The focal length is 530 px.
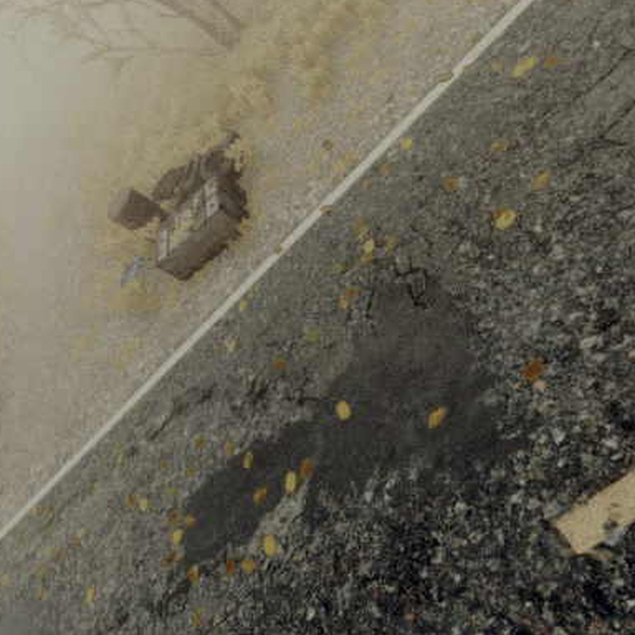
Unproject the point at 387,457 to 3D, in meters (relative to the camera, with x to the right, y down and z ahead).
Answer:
(0.46, 0.93, 3.86)

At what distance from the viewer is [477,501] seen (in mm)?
3368

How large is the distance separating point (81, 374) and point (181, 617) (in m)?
4.71

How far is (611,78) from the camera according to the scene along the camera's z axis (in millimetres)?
3843

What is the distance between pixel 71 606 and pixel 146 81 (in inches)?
395

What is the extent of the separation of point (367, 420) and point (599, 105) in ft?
9.20

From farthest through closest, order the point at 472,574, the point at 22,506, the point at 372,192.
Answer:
the point at 22,506, the point at 372,192, the point at 472,574

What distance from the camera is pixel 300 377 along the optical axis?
4.72 meters

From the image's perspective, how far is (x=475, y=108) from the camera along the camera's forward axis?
462 centimetres

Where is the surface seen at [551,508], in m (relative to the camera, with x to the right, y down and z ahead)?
(1.22, 0.99, 3.11)

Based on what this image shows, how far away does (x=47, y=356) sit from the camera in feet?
31.0

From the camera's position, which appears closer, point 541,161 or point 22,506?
point 541,161

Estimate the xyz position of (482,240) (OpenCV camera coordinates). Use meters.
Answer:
(1.20, -0.60, 4.03)

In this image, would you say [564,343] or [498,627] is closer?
[498,627]

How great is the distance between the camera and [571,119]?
393cm

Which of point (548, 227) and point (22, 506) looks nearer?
point (548, 227)

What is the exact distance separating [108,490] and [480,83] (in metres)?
5.73

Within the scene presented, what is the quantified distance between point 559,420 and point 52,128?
2102 cm

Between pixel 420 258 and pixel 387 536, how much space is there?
2038 millimetres

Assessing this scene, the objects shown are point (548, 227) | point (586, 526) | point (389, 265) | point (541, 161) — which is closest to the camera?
point (586, 526)

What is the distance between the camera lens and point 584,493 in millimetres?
3034

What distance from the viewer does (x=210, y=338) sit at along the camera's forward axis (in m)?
5.95

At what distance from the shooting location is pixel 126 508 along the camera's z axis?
5655 mm
